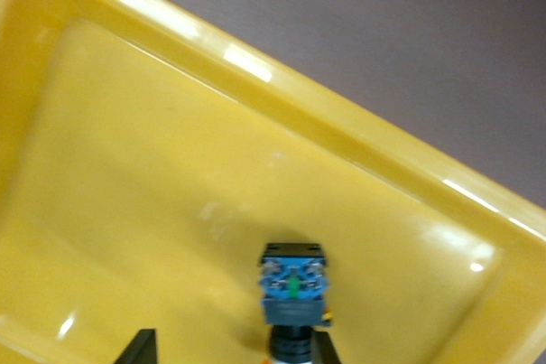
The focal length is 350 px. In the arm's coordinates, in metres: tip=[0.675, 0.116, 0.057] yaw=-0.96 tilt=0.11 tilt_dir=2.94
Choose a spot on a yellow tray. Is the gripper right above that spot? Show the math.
Yellow tray: pixel (143, 148)
Spot straight below the gripper: (248, 295)
Offset right in the picture ≈ -0.061 m
Offset up in the picture ≈ 0.091 m
Picture right, in the arm's axes = (cos(yaw), sin(yaw)) = (cos(-0.96), sin(-0.96)) = (0.574, -0.819)
Picture up, in the arm's axes = (-sin(yaw), cos(yaw)) = (0.819, 0.574)
Move = offset right × picture right + offset up × picture up = -0.061 × (0.574, -0.819) + 0.091 × (0.819, 0.574) = (0.040, 0.102) m
New position = tip + move = (0.675, 0.116) + (0.040, 0.102) = (0.715, 0.218) m
Distance to move = √(0.040² + 0.102²) = 0.110 m
Lined up (within 0.02 m)? 0.110 ≥ 0.02, so no
